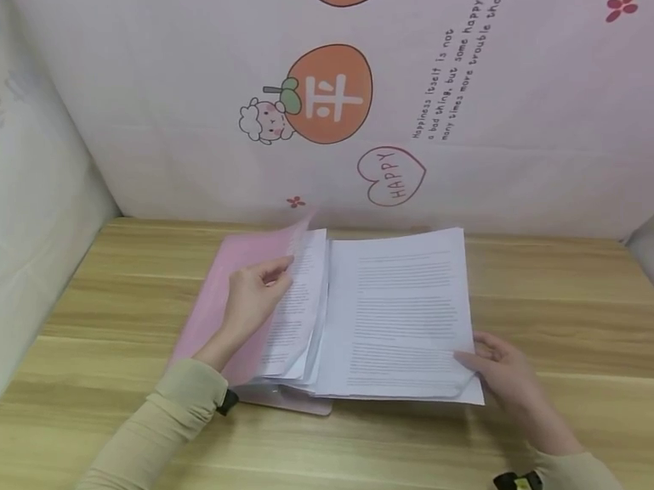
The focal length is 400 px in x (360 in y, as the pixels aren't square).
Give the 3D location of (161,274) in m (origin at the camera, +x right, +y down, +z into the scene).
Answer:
(-0.294, 0.058, 0.688)

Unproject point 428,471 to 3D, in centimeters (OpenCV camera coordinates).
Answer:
(12.0, 30.3, 50.9)

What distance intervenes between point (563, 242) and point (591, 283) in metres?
0.130

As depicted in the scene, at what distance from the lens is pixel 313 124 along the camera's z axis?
0.614 meters

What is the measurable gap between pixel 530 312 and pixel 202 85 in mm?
631

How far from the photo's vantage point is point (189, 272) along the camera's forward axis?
698mm

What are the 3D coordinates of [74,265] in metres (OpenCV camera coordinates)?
(-0.463, 0.041, 0.694)

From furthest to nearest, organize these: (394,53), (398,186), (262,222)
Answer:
1. (262,222)
2. (398,186)
3. (394,53)

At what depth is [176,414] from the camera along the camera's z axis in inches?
15.68

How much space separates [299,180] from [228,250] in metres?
0.188

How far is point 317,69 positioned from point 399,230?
0.389m

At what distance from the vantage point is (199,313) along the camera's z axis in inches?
25.07

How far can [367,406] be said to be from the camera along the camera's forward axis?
0.554 m

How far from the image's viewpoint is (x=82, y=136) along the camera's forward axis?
0.657 meters

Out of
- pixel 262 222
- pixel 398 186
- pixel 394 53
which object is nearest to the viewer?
pixel 394 53

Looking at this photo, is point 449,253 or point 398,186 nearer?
point 449,253

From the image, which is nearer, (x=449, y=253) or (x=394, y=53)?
(x=394, y=53)

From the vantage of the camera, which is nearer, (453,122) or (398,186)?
(453,122)

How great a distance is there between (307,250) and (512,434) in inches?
15.44

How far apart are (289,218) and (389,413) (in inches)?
16.17

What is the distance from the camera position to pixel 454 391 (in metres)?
0.499

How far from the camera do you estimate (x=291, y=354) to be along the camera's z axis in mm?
531

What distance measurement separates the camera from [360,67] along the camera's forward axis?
0.546m
